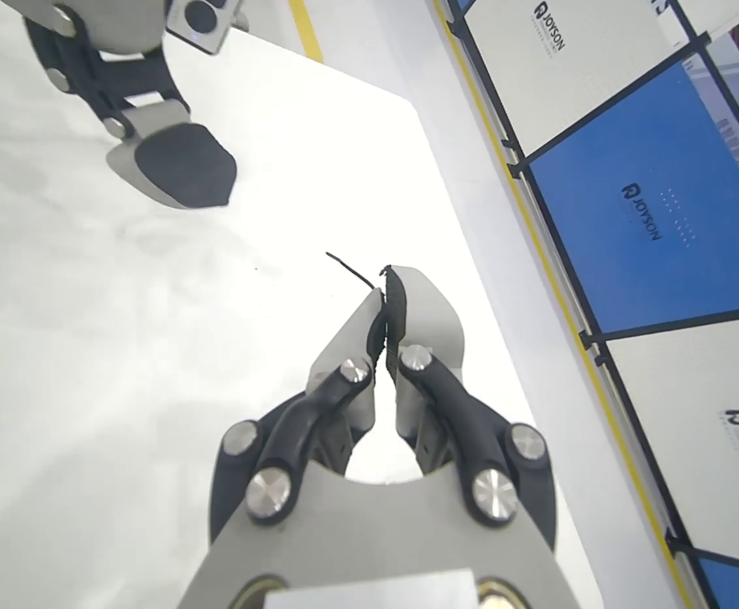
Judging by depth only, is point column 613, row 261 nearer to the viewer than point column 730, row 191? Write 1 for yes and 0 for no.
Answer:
0
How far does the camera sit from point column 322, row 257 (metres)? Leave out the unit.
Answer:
0.36
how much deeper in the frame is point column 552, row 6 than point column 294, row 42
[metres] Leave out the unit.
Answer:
0.45
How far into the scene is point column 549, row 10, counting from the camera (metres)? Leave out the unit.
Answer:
1.83
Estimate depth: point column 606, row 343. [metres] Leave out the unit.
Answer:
1.91
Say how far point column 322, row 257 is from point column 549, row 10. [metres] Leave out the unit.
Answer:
2.78
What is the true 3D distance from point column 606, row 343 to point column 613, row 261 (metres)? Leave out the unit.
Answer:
0.56
